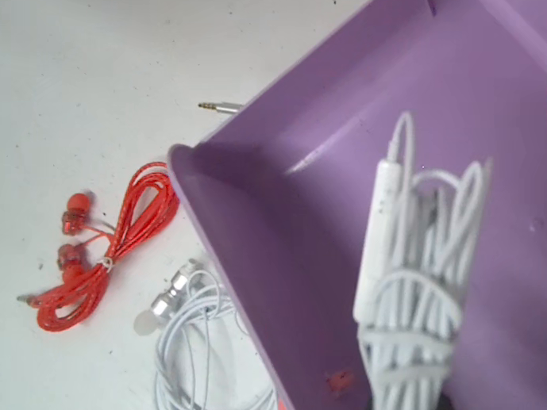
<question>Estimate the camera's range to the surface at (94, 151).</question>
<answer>37.7 cm</answer>
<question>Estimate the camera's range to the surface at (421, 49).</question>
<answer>22.6 cm</answer>
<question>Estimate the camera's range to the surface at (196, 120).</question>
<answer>35.6 cm</answer>
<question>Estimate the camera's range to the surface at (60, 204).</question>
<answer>37.5 cm</answer>
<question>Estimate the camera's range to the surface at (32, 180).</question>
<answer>38.7 cm</answer>
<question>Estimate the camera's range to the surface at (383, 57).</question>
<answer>22.7 cm</answer>
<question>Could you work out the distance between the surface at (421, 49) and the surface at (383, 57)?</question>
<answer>1.8 cm</answer>
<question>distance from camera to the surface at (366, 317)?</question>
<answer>8.9 cm</answer>
